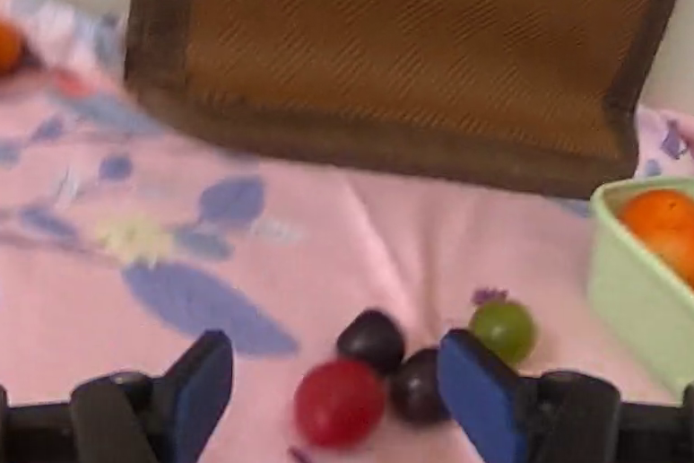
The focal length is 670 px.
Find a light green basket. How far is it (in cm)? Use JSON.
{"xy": [657, 316], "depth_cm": 29.1}
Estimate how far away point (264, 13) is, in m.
0.40
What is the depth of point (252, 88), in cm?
40.0
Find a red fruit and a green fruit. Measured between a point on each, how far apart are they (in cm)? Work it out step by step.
Red fruit: pixel (339, 401), depth ~ 20.1 cm
Green fruit: pixel (503, 327), depth ~ 26.2 cm
Difference in the image plane ~ 6.7 cm
Depth difference = 26.2 - 20.1 = 6.1 cm
Straight-line distance = sqrt(difference in the image plane**2 + depth difference**2) = sqrt(6.7**2 + 6.1**2) = 9.1 cm
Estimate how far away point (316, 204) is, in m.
0.33
